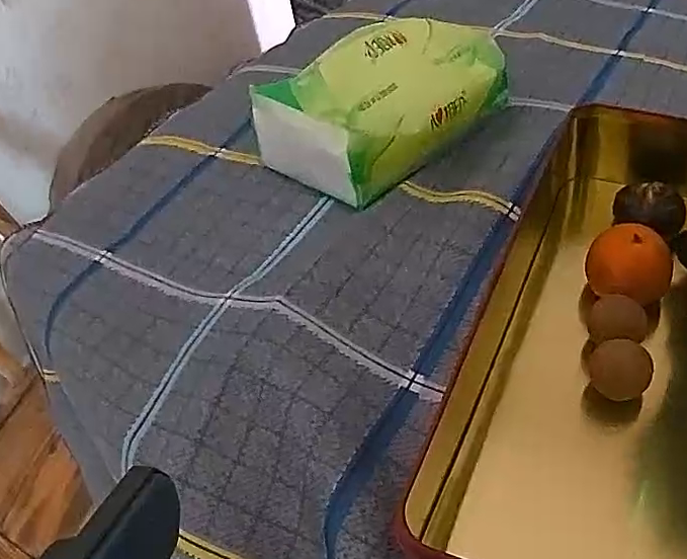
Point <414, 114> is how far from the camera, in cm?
approximately 32.1 cm

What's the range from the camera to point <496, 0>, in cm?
approximately 52.5 cm

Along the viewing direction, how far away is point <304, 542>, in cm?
approximately 21.2 cm

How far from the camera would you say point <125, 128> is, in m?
approximately 0.928 m

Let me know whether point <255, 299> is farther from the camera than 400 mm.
no

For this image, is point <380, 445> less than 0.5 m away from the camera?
yes

